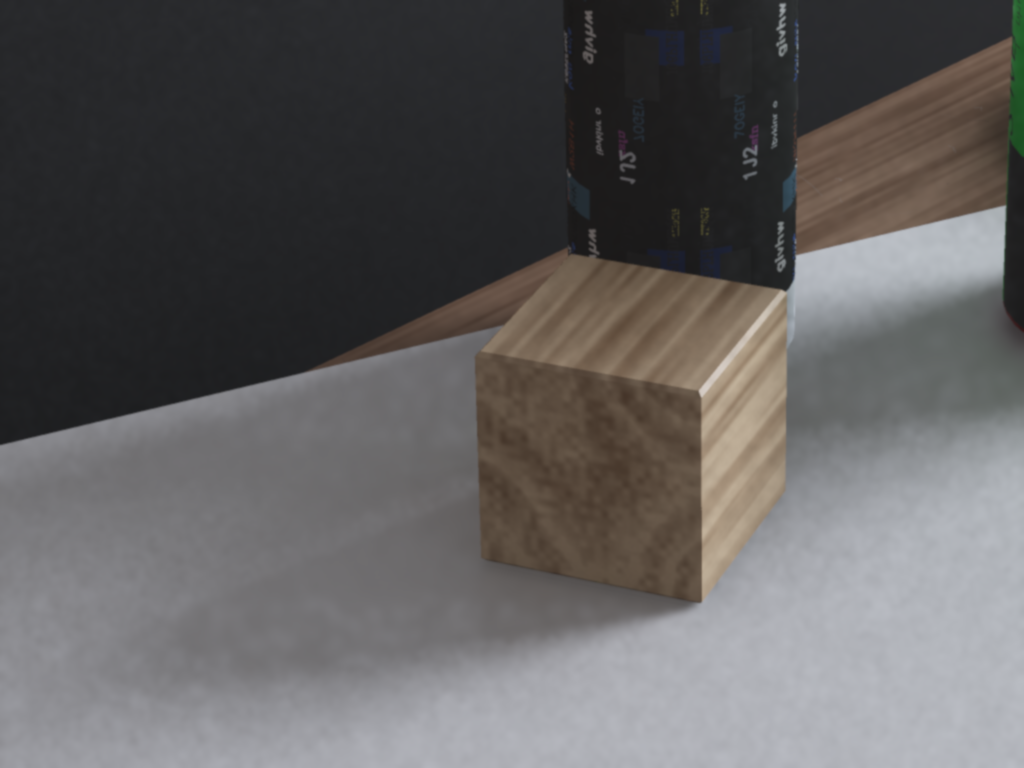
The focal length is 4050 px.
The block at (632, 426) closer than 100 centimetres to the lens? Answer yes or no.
Yes.
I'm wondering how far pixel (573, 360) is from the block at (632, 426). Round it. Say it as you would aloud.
Two centimetres.
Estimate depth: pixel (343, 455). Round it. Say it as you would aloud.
Eighty-eight centimetres.
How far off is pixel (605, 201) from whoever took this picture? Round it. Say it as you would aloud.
Ninety centimetres.
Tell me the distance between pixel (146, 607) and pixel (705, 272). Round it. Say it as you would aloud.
Fifteen centimetres.
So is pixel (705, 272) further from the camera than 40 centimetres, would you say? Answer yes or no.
Yes.
